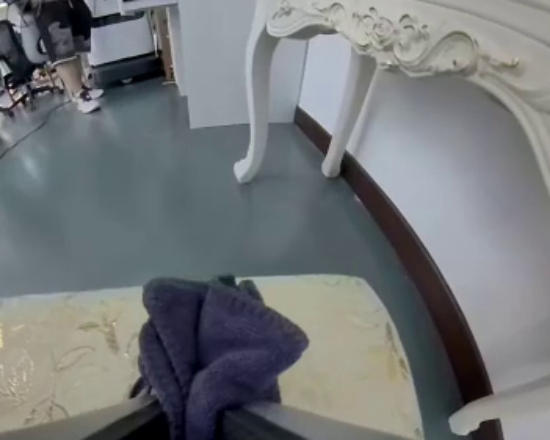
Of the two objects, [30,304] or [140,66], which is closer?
[30,304]

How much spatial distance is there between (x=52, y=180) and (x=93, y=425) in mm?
1274

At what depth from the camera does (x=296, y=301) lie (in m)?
0.144

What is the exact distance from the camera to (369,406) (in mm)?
107

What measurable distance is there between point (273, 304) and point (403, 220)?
794mm

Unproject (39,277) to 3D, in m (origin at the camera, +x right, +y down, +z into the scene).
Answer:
(-0.727, 0.149, 0.481)

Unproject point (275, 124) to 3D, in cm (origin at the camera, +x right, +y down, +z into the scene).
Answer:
(1.7, -53.3, 136.5)

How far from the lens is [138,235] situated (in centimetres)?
68.0

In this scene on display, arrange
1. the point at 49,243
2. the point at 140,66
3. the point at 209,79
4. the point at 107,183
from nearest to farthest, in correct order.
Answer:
the point at 49,243 < the point at 107,183 < the point at 209,79 < the point at 140,66

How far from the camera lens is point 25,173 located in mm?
837

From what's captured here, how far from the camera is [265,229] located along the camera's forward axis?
798mm

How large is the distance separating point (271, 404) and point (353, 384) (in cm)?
6.0

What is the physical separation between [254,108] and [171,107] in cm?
100.9

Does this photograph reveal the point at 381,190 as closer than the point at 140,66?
Yes

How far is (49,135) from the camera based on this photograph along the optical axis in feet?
3.752

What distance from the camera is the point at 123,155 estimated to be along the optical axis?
996 mm

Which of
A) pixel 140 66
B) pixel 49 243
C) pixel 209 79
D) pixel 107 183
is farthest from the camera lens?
pixel 140 66

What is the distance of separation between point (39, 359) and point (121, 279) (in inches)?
22.69

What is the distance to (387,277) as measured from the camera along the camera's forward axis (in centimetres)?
75.5

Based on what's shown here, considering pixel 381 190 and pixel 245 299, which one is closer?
pixel 245 299

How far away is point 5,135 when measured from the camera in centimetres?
118.9

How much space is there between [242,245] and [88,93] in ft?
7.081

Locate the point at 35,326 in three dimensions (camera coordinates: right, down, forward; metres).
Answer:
(-0.146, 0.061, 0.085)
